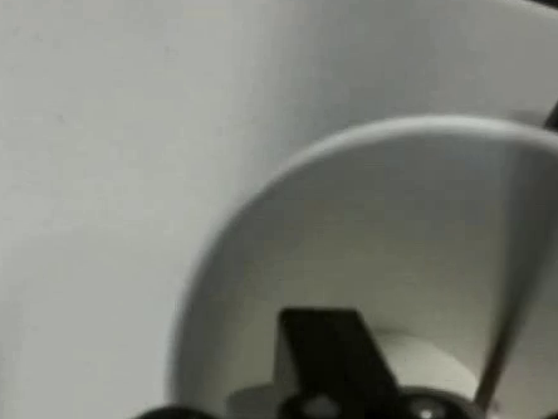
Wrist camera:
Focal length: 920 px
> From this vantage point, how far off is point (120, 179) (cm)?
About 22.9 centimeters
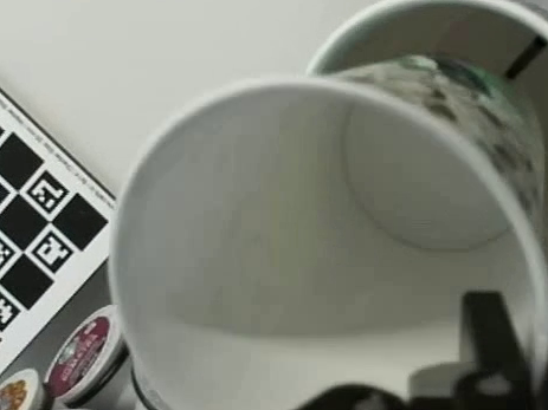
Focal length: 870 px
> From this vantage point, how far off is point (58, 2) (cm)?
About 39.4 centimeters
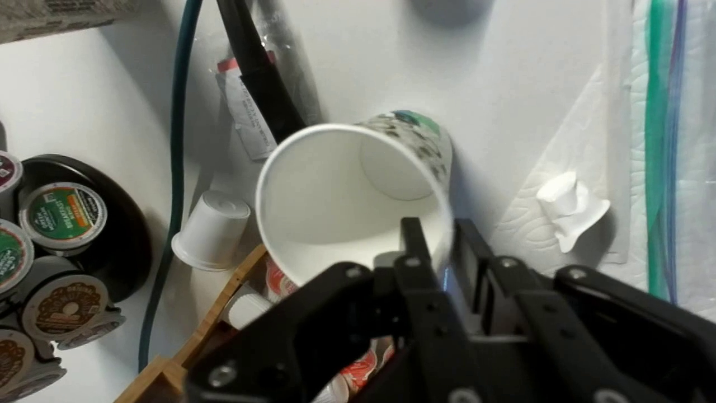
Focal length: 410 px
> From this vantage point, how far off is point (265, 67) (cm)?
About 23.9 centimeters
